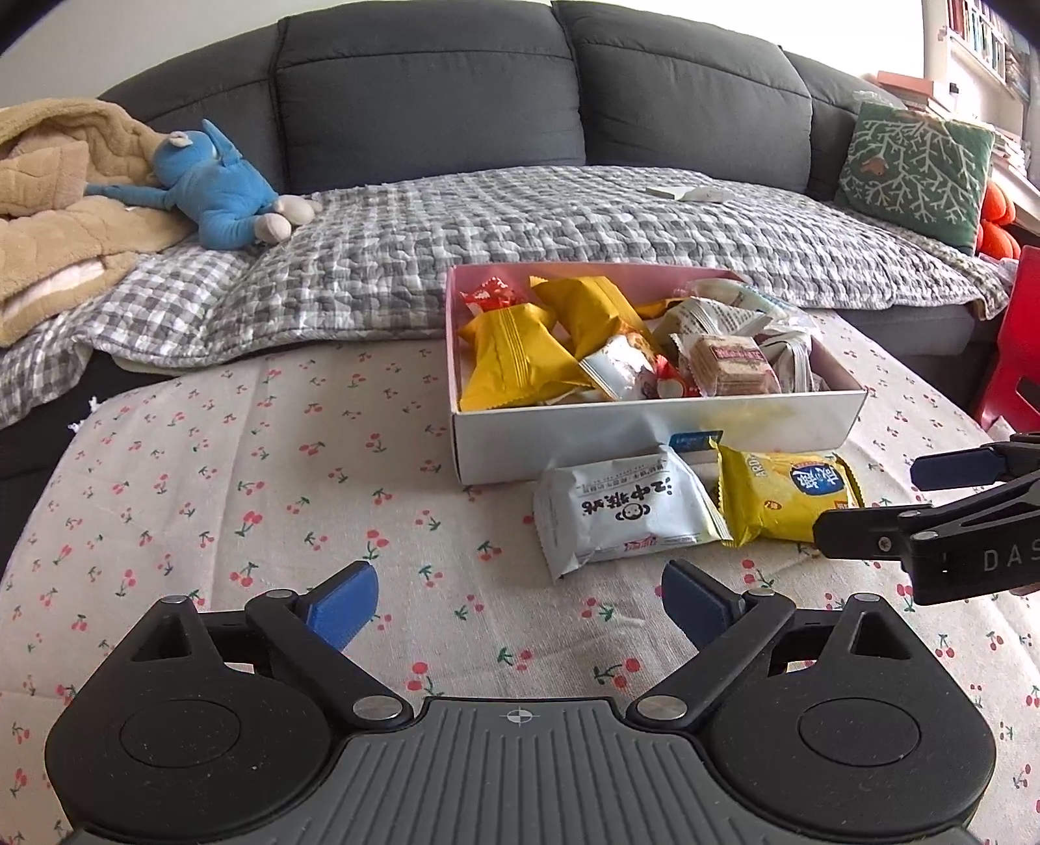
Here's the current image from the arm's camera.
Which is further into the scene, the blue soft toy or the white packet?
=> the blue soft toy
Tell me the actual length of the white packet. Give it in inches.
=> approximately 3.2 inches
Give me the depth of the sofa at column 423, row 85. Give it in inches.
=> approximately 26.6 inches
